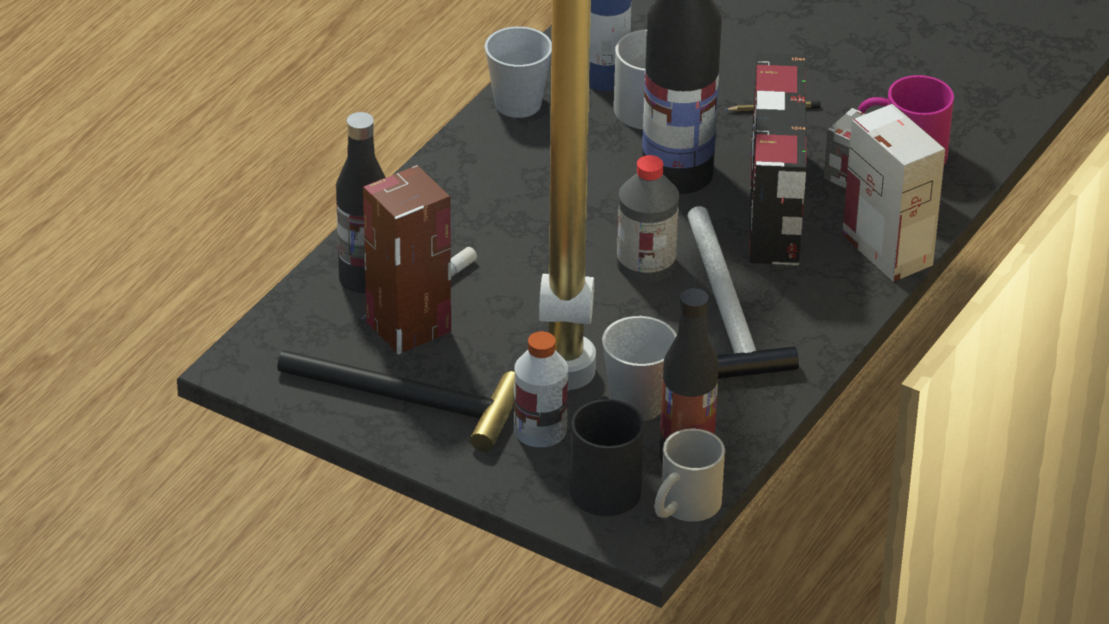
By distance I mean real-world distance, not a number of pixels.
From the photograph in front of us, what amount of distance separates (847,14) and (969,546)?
3.485ft

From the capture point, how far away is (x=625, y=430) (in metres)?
3.96

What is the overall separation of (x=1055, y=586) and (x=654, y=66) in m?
0.77

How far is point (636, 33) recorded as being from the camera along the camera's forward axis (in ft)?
14.71

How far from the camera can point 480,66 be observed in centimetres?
571.1

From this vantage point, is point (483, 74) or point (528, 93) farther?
point (483, 74)

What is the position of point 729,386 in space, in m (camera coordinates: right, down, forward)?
(0.198, 0.085, 4.117)

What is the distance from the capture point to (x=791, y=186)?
13.804 feet

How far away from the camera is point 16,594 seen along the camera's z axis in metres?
4.80

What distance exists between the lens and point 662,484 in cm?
389.8

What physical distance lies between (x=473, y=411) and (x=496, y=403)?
0.089 ft

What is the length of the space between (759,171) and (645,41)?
1.206ft

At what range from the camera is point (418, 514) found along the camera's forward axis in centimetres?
492.9

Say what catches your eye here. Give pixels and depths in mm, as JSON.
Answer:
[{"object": "hammer", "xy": [733, 311], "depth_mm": 4178}, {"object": "box", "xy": [892, 191], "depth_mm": 4192}]

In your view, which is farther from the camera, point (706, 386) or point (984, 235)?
point (984, 235)

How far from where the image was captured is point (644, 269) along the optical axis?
4.24 m

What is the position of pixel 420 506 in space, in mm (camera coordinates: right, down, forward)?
(-183, 265, 4941)

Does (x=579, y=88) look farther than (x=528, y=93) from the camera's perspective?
No
